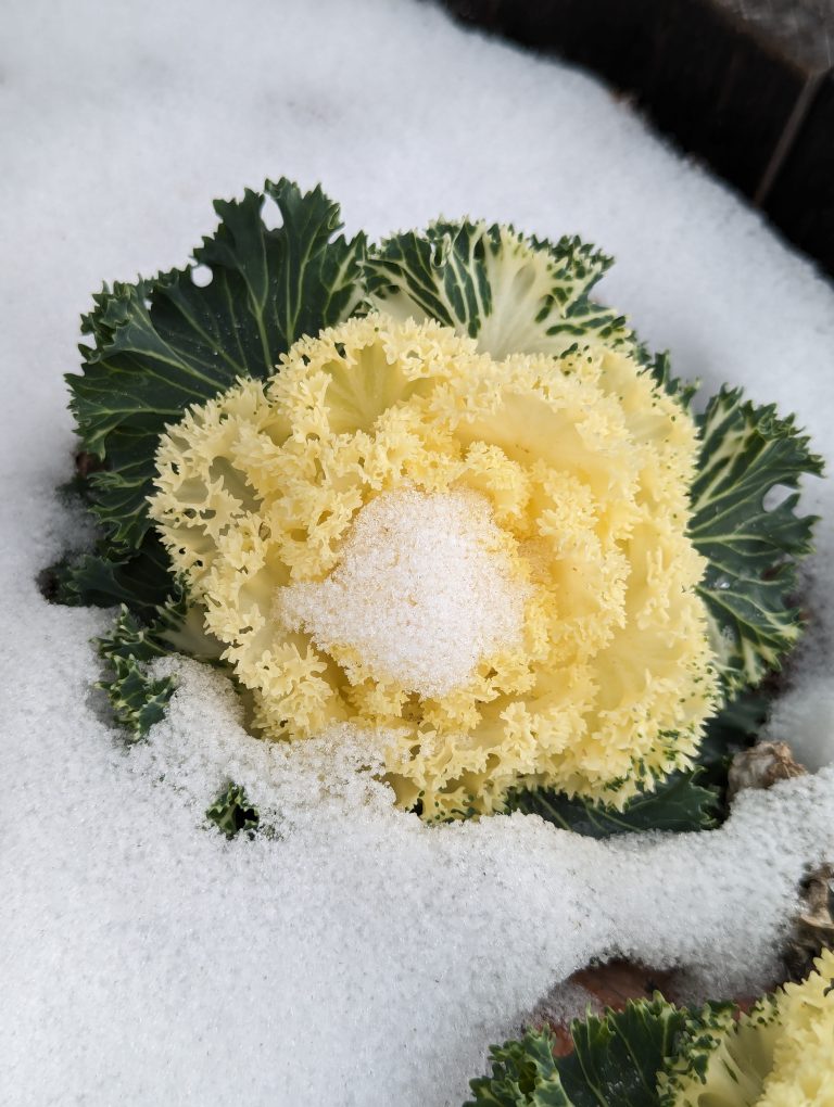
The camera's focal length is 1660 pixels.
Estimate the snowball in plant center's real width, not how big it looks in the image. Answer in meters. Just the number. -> 0.08
